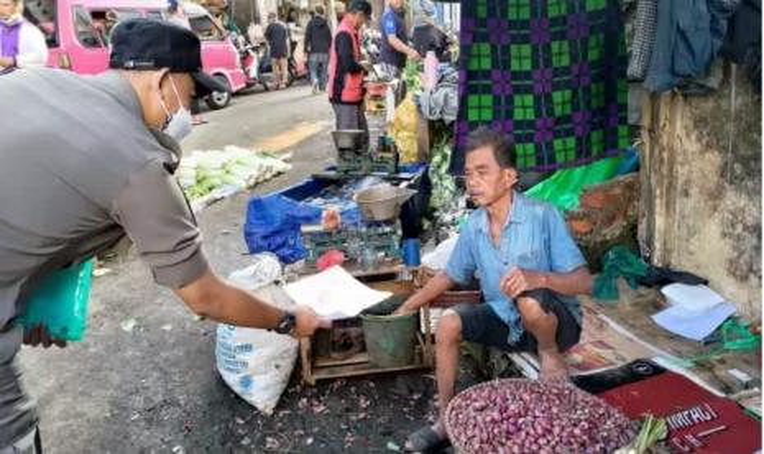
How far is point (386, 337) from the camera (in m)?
3.959
